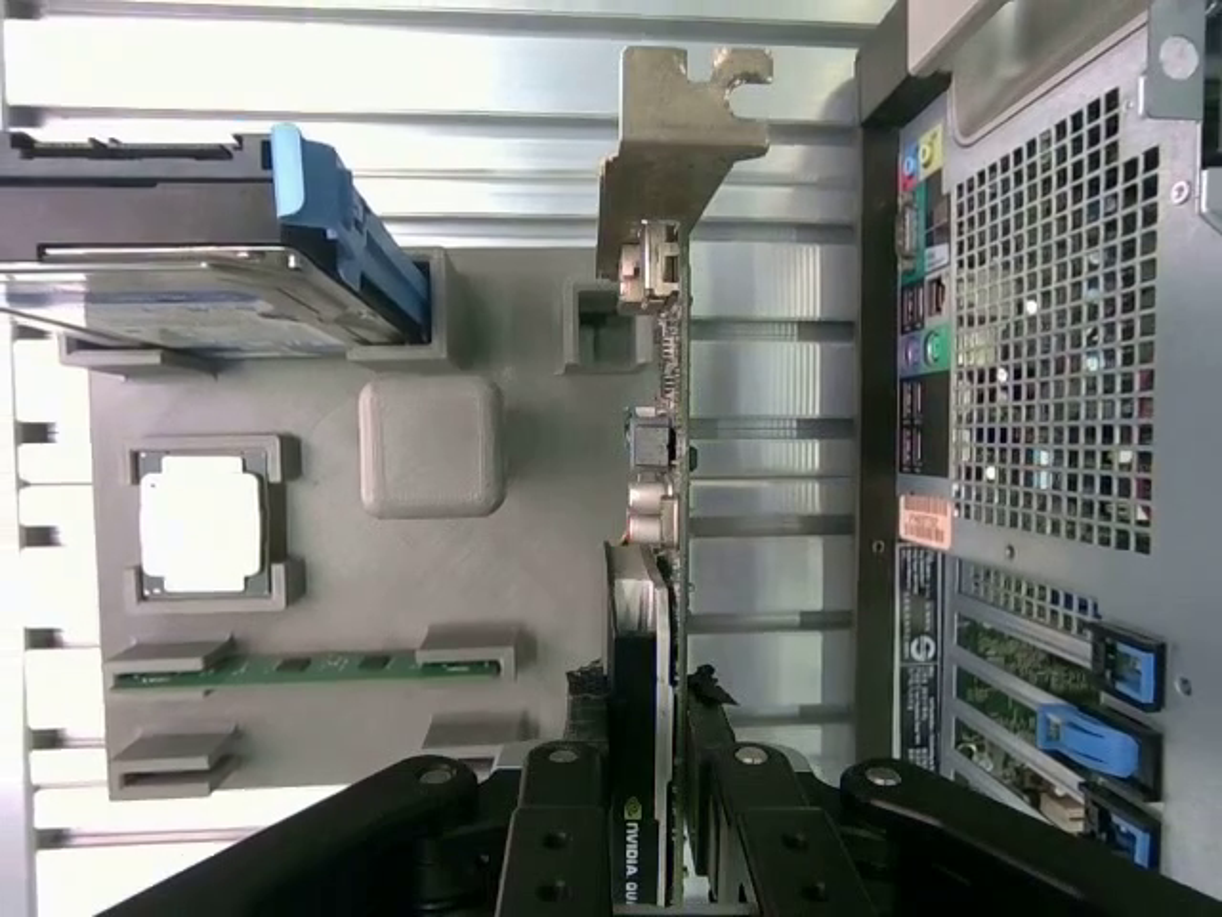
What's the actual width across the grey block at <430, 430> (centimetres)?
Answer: 2.8
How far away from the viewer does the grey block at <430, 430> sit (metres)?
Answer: 0.153
